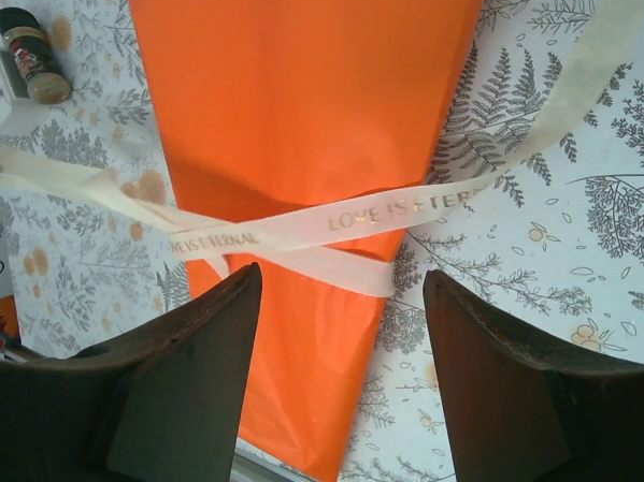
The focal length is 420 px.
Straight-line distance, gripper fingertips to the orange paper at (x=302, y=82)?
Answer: Measured from the fingertips, the orange paper at (x=302, y=82) is 15.6 centimeters away.
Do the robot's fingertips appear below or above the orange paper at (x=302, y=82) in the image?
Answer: In the image, the robot's fingertips are below the orange paper at (x=302, y=82).
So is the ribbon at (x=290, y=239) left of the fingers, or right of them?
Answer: Relative to my fingers, the ribbon at (x=290, y=239) is on my left.
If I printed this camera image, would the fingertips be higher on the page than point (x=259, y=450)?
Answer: Yes.
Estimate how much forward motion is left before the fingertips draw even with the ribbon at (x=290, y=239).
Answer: Along the tool axis, the ribbon at (x=290, y=239) sits beyond the tool tip by 8.9 centimeters.
